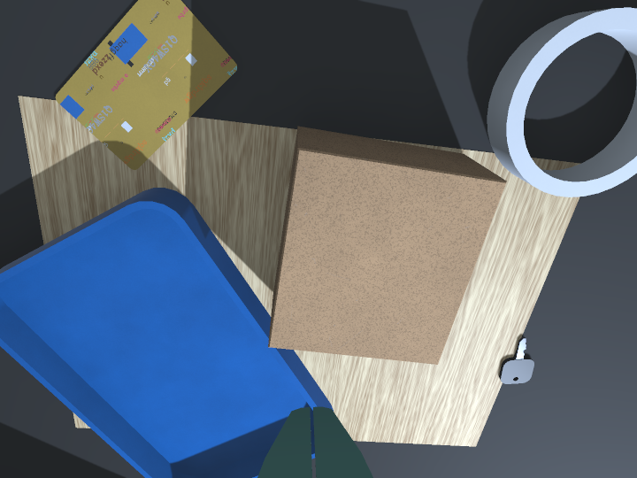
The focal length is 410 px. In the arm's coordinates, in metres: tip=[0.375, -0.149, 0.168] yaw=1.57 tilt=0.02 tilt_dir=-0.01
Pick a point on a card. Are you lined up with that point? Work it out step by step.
Card: at (146, 79)
Spot straight below the gripper: (304, 240)
Error right in the image: about -0.080 m
Error up in the image: about 0.072 m
Image right, in the arm's axes = (cos(yaw), sin(yaw)) = (cos(1.57), sin(1.57)) = (0.001, 1.000)
Image up, in the arm's axes = (-sin(yaw), cos(yaw)) = (-1.000, 0.001)
Move = error right * image right + error up * image up = -0.080 * (0.001, 1.000) + 0.072 * (-1.000, 0.001) = (-0.072, -0.080) m
Goal = tip + move = (0.375, -0.149) + (-0.072, -0.080) = (0.303, -0.229) m
Distance to move = sqrt((-0.072)^2 + (-0.080)^2) = 0.108 m
Lined up (within 0.02 m)? 0.108 >= 0.02, so no
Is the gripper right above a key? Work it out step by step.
Key: at (517, 366)
Spot straight below the gripper: (304, 240)
Error right in the image: about 0.158 m
Error up in the image: about -0.140 m
Image right, in the arm's axes = (cos(yaw), sin(yaw)) = (cos(1.57), sin(1.57)) = (0.001, 1.000)
Image up, in the arm's axes = (-sin(yaw), cos(yaw)) = (-1.000, 0.001)
Move = error right * image right + error up * image up = 0.158 * (0.001, 1.000) + (-0.140) * (-1.000, 0.001) = (0.140, 0.158) m
Goal = tip + move = (0.375, -0.149) + (0.140, 0.158) = (0.515, 0.009) m
Distance to move = sqrt(0.140^2 + 0.158^2) = 0.211 m
Lined up (within 0.02 m)? 0.211 >= 0.02, so no
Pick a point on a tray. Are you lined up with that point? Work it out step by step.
Tray: at (155, 341)
Spot straight below the gripper: (304, 240)
Error right in the image: about -0.108 m
Error up in the image: about -0.099 m
Image right, in the arm's axes = (cos(yaw), sin(yaw)) = (cos(1.57), sin(1.57)) = (0.001, 1.000)
Image up, in the arm's axes = (-sin(yaw), cos(yaw)) = (-1.000, 0.001)
Move = error right * image right + error up * image up = -0.108 * (0.001, 1.000) + (-0.099) * (-1.000, 0.001) = (0.099, -0.108) m
Goal = tip + move = (0.375, -0.149) + (0.099, -0.108) = (0.474, -0.257) m
Distance to move = sqrt(0.099^2 + (-0.108)^2) = 0.147 m
Lined up (within 0.02 m)? 0.147 >= 0.02, so no
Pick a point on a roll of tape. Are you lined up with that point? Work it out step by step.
Roll of tape: at (519, 88)
Spot straight below the gripper: (304, 240)
Error right in the image: about 0.111 m
Error up in the image: about 0.064 m
Image right, in the arm's axes = (cos(yaw), sin(yaw)) = (cos(1.57), sin(1.57)) = (0.001, 1.000)
Image up, in the arm's axes = (-sin(yaw), cos(yaw)) = (-1.000, 0.001)
Move = error right * image right + error up * image up = 0.111 * (0.001, 1.000) + 0.064 * (-1.000, 0.001) = (-0.064, 0.111) m
Goal = tip + move = (0.375, -0.149) + (-0.064, 0.111) = (0.311, -0.038) m
Distance to move = sqrt((-0.064)^2 + 0.111^2) = 0.128 m
Lined up (within 0.02 m)? 0.128 >= 0.02, so no
